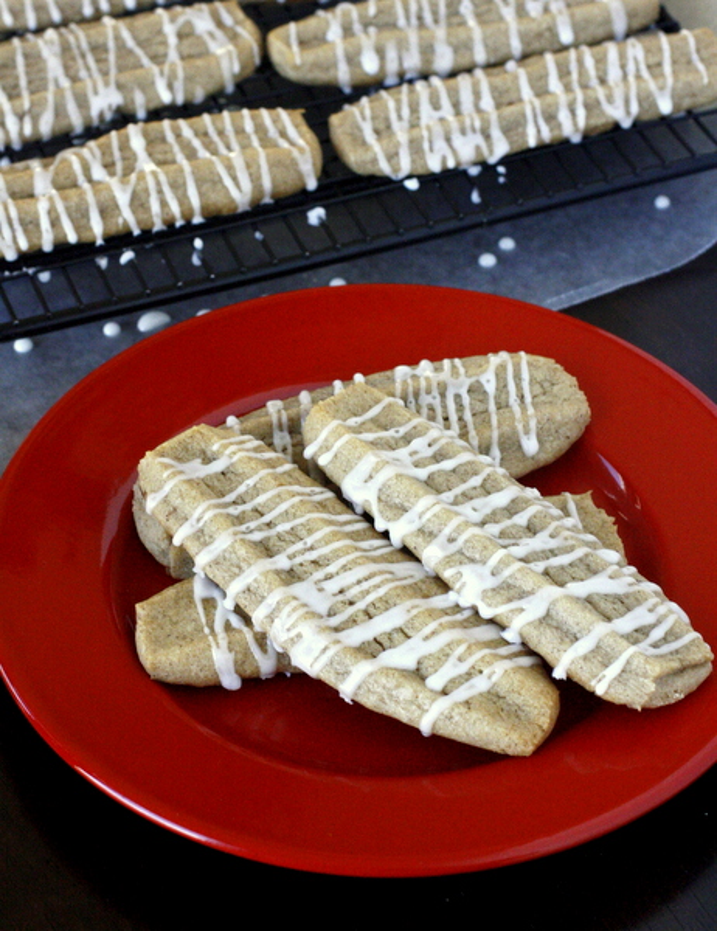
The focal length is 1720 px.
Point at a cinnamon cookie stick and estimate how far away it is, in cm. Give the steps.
Pixel: (444, 396)
Opposite edges: (137, 492), (574, 384)
Size in the image = sqrt((574 - 137)^2 + (492 - 384)^2) = 450 px
True size: about 15.5 cm
Depth = focal length * true size / size in the image = 1720 * 15.5 / 450 = 59.2 cm
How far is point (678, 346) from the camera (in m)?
0.690
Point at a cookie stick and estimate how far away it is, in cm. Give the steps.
Pixel: (233, 638)
Opposite edges: (140, 657), (610, 522)
Size in the image = sqrt((610 - 140)^2 + (657 - 522)^2) = 489 px
True size: about 15.0 cm
Depth = focal length * true size / size in the image = 1720 * 15.0 / 489 = 52.8 cm
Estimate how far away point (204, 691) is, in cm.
53.0
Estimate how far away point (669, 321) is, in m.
0.702
